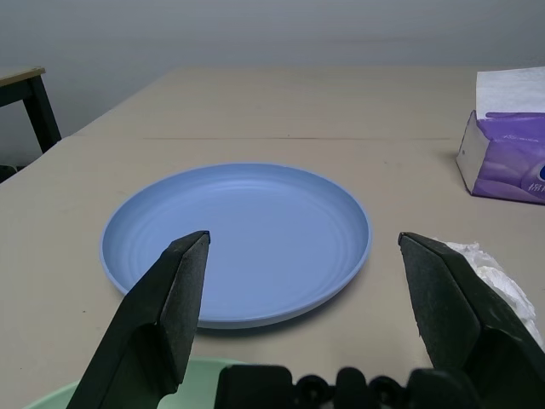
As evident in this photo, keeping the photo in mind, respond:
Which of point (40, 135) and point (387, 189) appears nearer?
point (387, 189)

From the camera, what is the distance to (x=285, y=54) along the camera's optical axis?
1210 millimetres

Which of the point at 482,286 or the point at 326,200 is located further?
the point at 326,200

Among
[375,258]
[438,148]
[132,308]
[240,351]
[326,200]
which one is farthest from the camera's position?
[438,148]

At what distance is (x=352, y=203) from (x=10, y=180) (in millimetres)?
374

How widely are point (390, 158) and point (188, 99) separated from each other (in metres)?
0.425

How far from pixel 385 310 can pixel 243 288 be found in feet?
0.295

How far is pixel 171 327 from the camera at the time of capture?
0.082 m

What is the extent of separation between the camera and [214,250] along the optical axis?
250 mm

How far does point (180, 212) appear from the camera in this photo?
0.954 ft

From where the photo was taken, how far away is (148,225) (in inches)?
10.65

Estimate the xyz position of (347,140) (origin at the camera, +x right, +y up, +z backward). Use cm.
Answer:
(10.0, 9.2, -45.0)

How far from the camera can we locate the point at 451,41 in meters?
1.157

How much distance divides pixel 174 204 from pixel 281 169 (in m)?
0.104

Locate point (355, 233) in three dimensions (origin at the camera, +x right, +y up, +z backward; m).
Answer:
(0.059, -0.019, -0.243)

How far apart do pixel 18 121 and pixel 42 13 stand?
1.905ft

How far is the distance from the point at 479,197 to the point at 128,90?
139.3cm

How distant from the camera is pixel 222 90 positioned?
70.5 cm

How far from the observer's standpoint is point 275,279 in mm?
221

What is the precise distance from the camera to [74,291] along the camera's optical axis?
221mm

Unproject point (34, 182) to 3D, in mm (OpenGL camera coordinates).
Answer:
(-263, 28, -361)

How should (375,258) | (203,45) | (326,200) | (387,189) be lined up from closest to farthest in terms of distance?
1. (375,258)
2. (326,200)
3. (387,189)
4. (203,45)

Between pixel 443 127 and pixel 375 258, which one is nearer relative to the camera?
pixel 375 258
